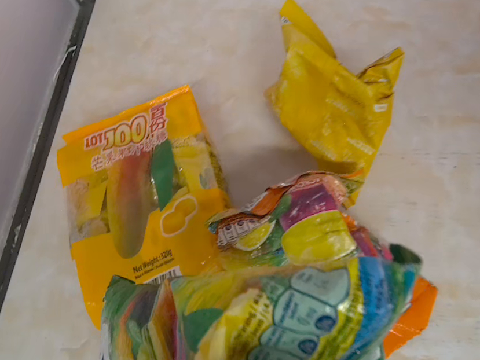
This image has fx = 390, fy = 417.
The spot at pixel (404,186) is 0.0 cm above the table.
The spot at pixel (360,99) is 7.9 cm above the table.
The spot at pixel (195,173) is 6.4 cm above the table.
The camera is 32.6 cm above the table.
